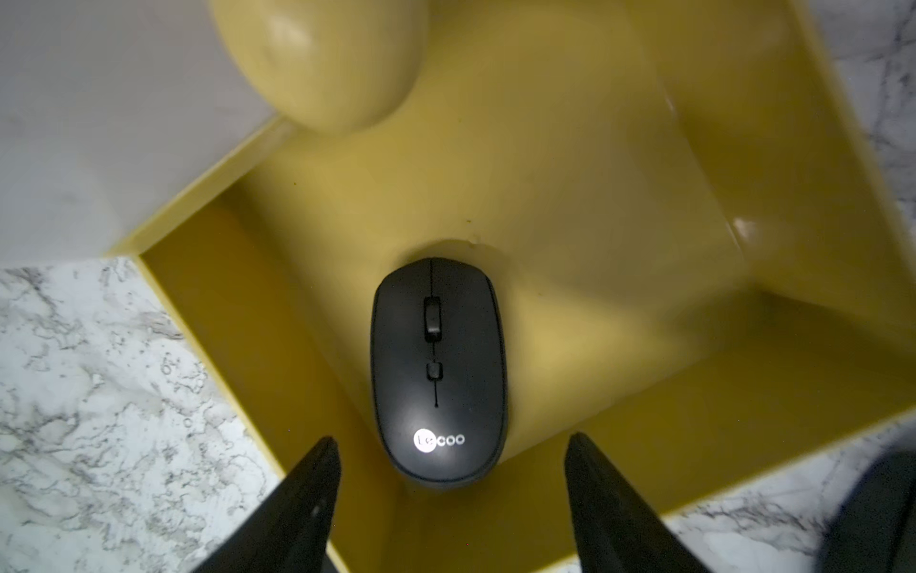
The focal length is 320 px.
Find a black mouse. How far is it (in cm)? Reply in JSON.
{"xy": [437, 351], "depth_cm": 13.1}
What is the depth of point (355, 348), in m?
0.161
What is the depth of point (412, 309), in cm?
13.4
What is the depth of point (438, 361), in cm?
13.1
